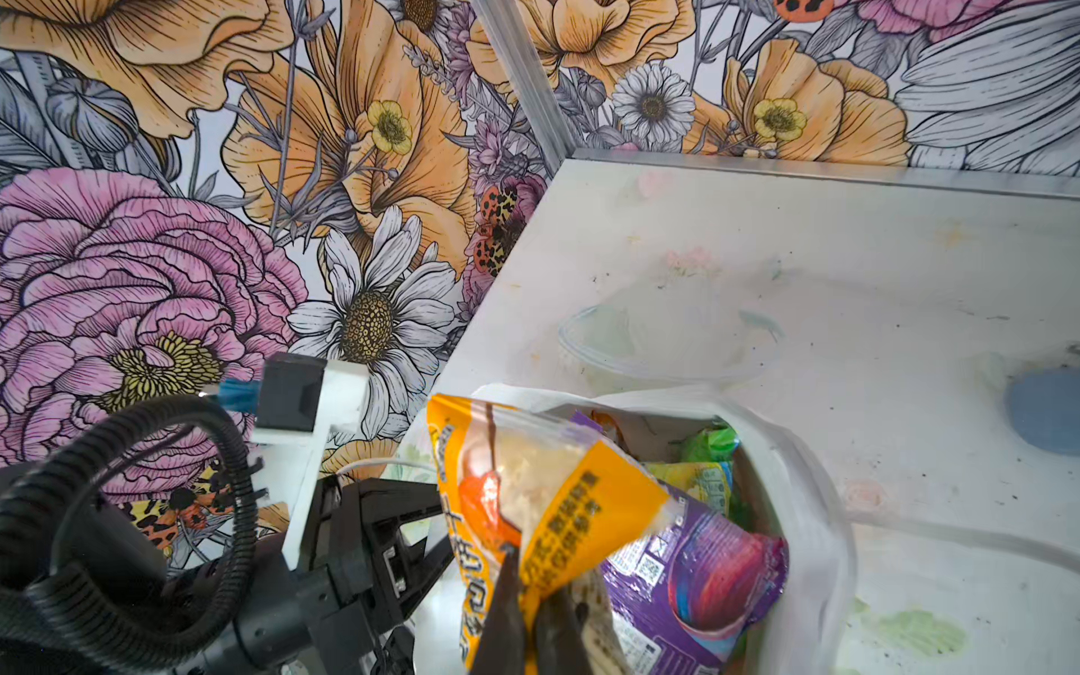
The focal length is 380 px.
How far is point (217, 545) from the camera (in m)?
0.505
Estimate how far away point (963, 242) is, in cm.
37.4
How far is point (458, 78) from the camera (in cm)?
53.9
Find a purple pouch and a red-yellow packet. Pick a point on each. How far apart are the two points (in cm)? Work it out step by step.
Purple pouch: at (695, 582), depth ≈ 20.6 cm
Red-yellow packet: at (541, 488), depth ≈ 8.8 cm
Difference across the image ≈ 12.3 cm
Depth difference = 20.6 - 8.8 = 11.8 cm
Total distance = √(difference across the image² + depth difference²) = √(12.3² + 11.8²) = 17.0 cm
